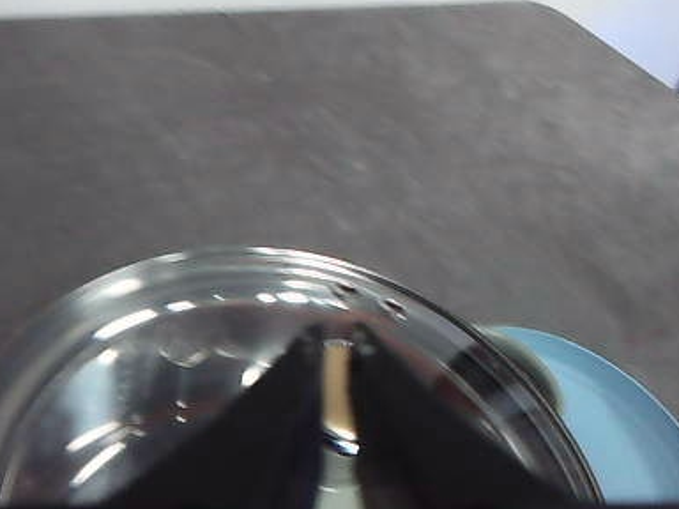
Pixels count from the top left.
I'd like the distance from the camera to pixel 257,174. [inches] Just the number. 26.1
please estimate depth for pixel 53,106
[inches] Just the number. 25.9
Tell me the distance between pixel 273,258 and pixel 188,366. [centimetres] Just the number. 6.4
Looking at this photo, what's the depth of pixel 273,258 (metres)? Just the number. 0.370
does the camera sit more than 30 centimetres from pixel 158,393 yep
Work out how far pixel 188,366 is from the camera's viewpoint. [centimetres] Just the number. 37.8
